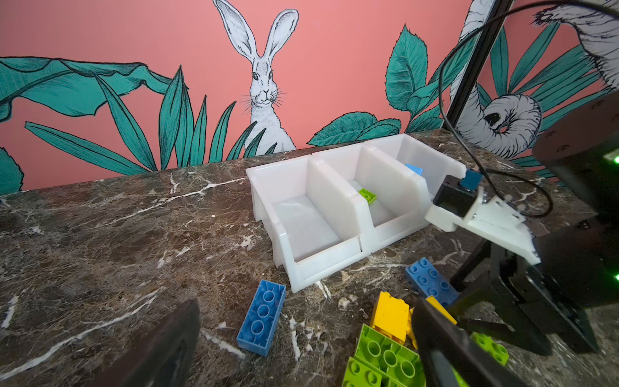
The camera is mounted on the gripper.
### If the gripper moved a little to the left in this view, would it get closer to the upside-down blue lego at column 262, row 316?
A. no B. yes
B

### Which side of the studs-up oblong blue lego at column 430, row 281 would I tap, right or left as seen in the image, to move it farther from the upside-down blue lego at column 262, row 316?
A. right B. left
B

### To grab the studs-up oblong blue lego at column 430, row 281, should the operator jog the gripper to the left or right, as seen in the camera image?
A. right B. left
A

